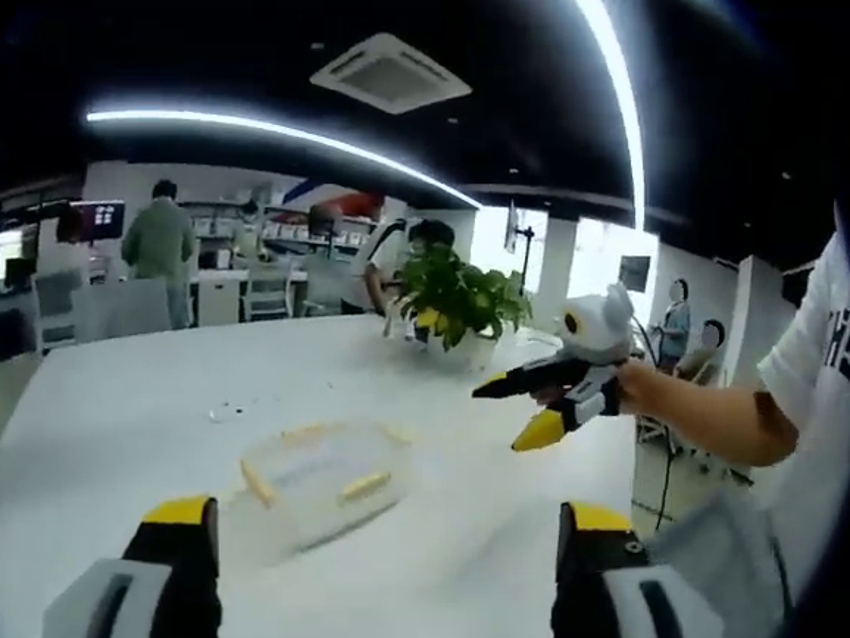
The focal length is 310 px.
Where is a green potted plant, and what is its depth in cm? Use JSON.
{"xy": [459, 300], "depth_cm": 75.4}
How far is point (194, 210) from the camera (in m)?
4.101
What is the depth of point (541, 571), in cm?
25.3
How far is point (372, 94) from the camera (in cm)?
217.0
